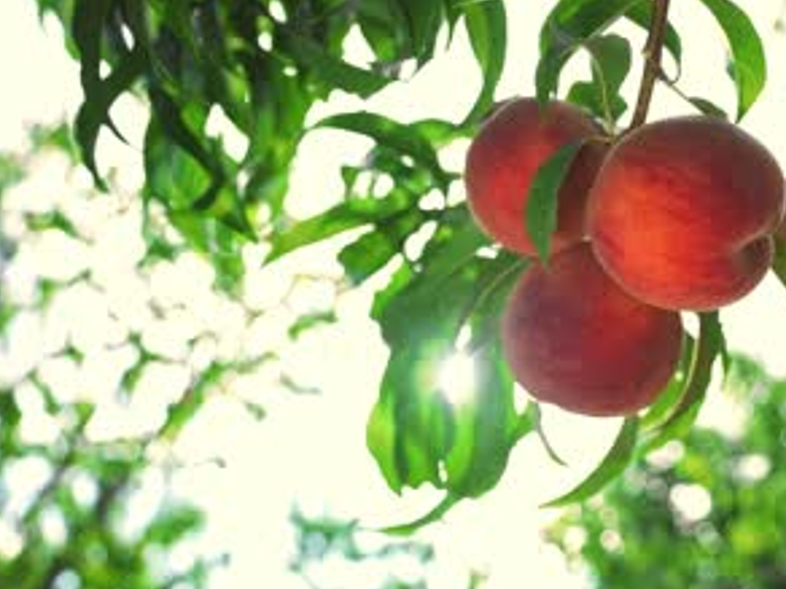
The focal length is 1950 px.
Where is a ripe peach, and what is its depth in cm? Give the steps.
Location: (687, 213)
Opposite edges: (623, 286), (752, 138)
Apparent size = √((752 − 623)² + (286 − 138)²) = 196 px
Physical size ≈ 7.4 cm
Depth = focal length × physical size ÷ apparent size = 1950 × 7.4 ÷ 196 = 73.6 cm
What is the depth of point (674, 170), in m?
0.728
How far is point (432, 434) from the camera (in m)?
0.836
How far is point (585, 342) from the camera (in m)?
0.757
